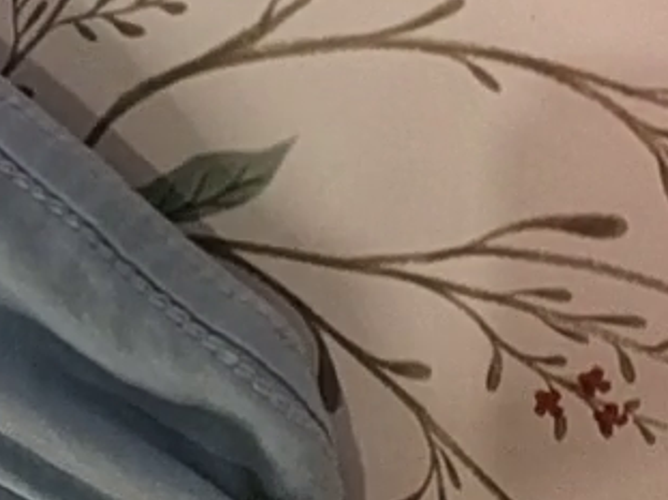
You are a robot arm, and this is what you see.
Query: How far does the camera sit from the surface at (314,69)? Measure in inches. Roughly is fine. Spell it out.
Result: Four inches.
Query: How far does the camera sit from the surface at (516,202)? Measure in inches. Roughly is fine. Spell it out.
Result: Four inches.
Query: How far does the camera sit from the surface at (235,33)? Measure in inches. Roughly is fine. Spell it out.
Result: Four inches.
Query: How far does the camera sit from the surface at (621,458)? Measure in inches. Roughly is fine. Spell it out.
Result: Four inches.
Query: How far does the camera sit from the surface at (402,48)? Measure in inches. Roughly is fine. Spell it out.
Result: Four inches.
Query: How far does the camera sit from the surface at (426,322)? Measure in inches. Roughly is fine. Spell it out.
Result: Four inches.
